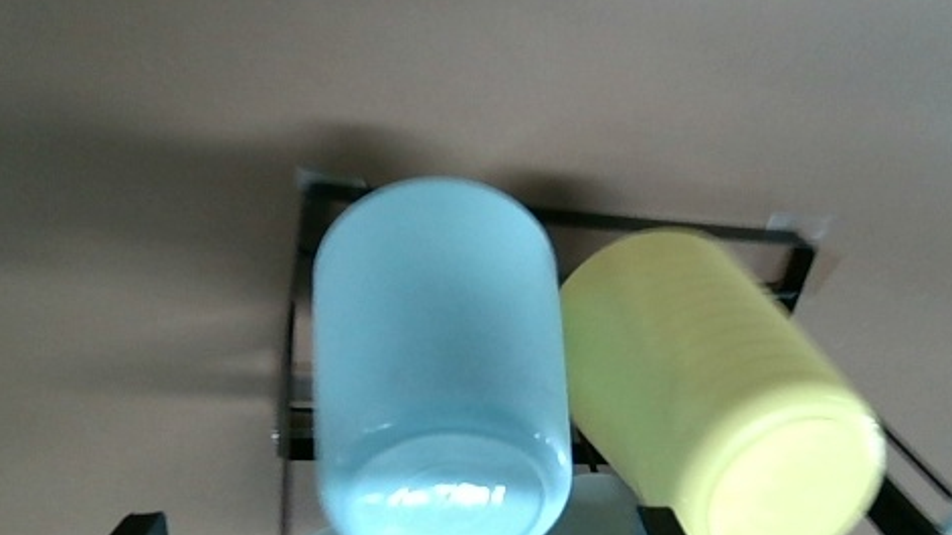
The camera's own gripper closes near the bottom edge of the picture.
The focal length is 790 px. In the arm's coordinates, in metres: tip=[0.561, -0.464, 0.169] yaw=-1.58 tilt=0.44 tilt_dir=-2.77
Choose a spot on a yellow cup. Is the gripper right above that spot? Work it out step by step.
Yellow cup: at (712, 402)
Where the gripper would land: (398, 481)
Error right in the image ≈ 0.078 m
Error up in the image ≈ 0.003 m
Image right, in the arm's axes = (cos(yaw), sin(yaw)) = (cos(-1.58), sin(-1.58)) = (-0.009, -1.000)
Image up, in the arm's axes = (-sin(yaw), cos(yaw)) = (1.000, -0.009)
Move = error right × image right + error up × image up = 0.078 × (-0.009, -1.000) + 0.003 × (1.000, -0.009) = (0.002, -0.078) m
Goal = tip + move = (0.561, -0.464) + (0.002, -0.078) = (0.563, -0.542) m
Distance to move = √(0.002² + (-0.078)²) = 0.078 m
Lined up (within 0.02 m)? 0.078 ≥ 0.02, so no
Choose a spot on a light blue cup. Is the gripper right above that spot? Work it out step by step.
Light blue cup: at (441, 412)
Where the gripper would land: (398, 481)
Error right in the image ≈ 0.011 m
Error up in the image ≈ 0.013 m
Image right, in the arm's axes = (cos(yaw), sin(yaw)) = (cos(-1.58), sin(-1.58)) = (-0.009, -1.000)
Image up, in the arm's axes = (-sin(yaw), cos(yaw)) = (1.000, -0.009)
Move = error right × image right + error up × image up = 0.011 × (-0.009, -1.000) + 0.013 × (1.000, -0.009) = (0.013, -0.011) m
Goal = tip + move = (0.561, -0.464) + (0.013, -0.011) = (0.574, -0.475) m
Distance to move = √(0.013² + (-0.011)²) = 0.017 m
Lined up (within 0.02 m)? 0.017 < 0.02, so yes
